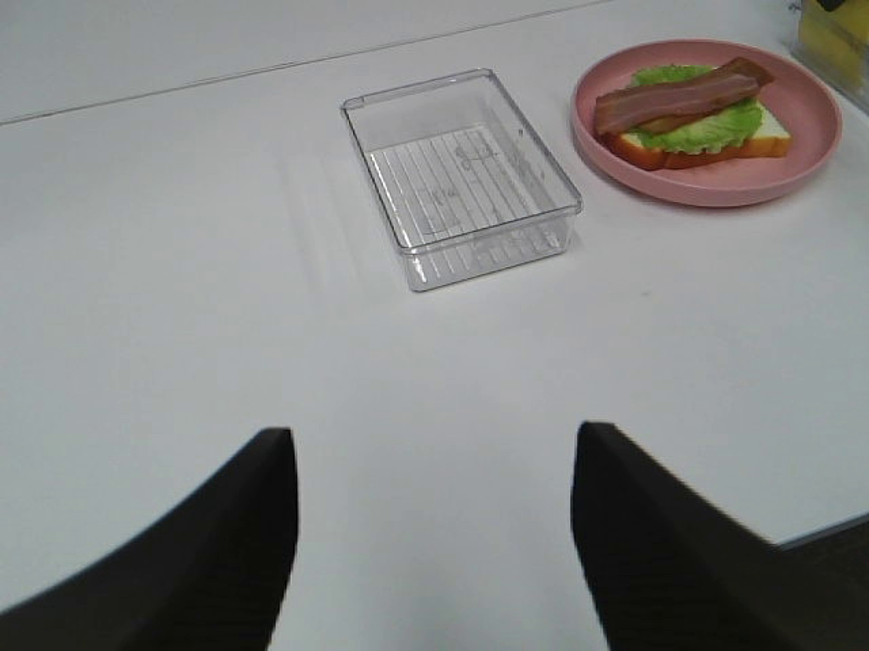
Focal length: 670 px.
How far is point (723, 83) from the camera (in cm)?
55.8
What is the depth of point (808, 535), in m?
0.35
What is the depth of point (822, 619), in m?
0.06
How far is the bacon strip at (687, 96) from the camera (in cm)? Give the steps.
Physical size ≈ 14.8 cm
Edge pixels: (595, 121), (770, 74)
Size in the image = √((770 - 595)² + (121 - 74)²) = 181 px
Distance = focal length · physical size / size in the image = 670 · 14.8 / 181 = 54.8 cm
